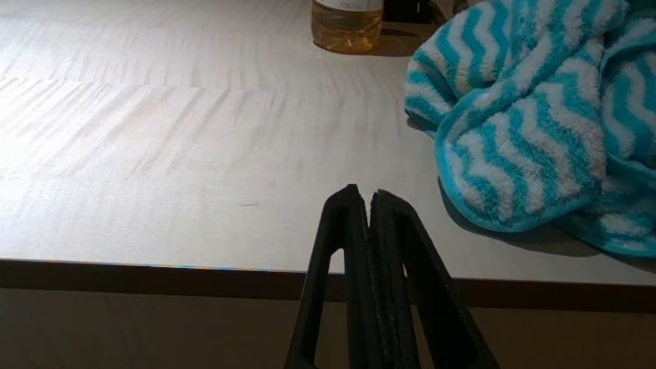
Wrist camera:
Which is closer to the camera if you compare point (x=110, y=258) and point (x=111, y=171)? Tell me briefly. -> Of point (x=110, y=258) and point (x=111, y=171), the camera is closer to point (x=110, y=258).
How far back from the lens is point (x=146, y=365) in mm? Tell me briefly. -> The depth of point (x=146, y=365) is 296 millimeters.
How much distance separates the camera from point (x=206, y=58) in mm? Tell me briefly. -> Point (x=206, y=58) lies at roughly 482 millimeters from the camera.
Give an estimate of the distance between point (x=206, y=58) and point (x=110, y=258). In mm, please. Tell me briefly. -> Point (x=110, y=258) lies at a distance from point (x=206, y=58) of about 261 millimeters.
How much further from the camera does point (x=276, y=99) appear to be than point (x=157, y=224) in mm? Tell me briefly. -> Depth-wise, point (x=276, y=99) exceeds point (x=157, y=224) by 133 millimeters.
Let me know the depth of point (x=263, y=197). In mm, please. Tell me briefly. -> Point (x=263, y=197) has a depth from the camera of 316 millimeters.
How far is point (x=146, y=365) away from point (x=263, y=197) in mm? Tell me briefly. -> distance from point (x=146, y=365) to point (x=263, y=197) is roughly 115 millimeters
